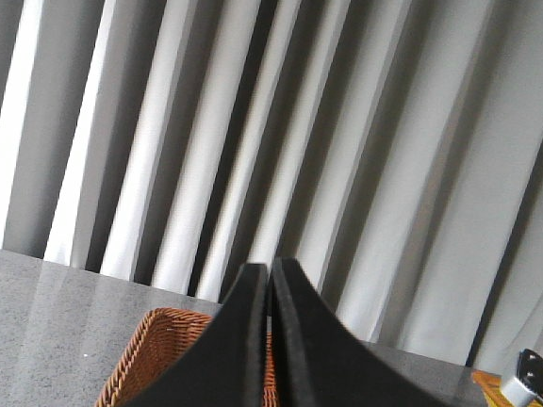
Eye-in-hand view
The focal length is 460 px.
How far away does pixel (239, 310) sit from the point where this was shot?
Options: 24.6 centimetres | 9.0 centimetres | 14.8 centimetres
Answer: 9.0 centimetres
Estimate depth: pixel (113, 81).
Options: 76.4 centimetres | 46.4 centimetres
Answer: 76.4 centimetres
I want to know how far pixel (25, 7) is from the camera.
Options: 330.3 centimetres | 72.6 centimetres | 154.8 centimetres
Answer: 72.6 centimetres
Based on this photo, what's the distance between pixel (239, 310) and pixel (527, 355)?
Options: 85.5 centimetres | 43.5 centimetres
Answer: 43.5 centimetres
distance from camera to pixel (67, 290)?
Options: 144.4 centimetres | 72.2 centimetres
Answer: 72.2 centimetres
